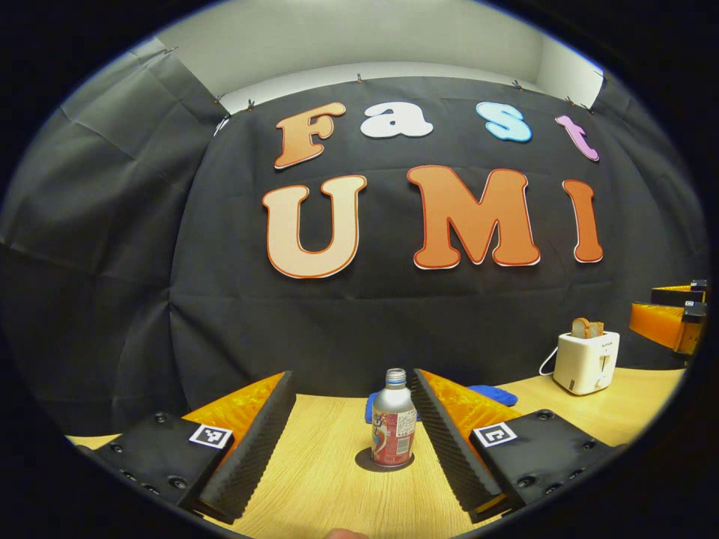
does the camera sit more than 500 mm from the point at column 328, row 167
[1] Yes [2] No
[1]
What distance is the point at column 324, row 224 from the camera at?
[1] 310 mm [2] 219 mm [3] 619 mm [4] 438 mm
[3]
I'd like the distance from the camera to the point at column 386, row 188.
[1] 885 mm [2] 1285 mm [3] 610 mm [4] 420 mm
[3]
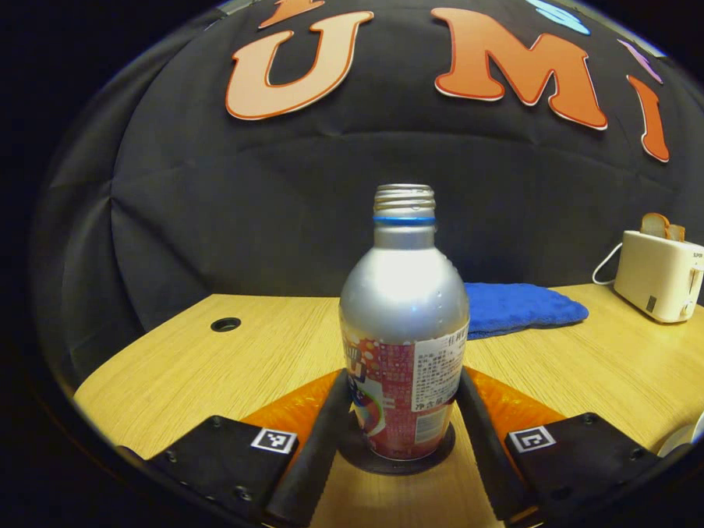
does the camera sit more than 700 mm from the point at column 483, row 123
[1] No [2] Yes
[1]
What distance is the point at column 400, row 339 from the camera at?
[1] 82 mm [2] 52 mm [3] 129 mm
[1]
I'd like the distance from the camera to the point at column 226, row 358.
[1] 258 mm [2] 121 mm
[1]
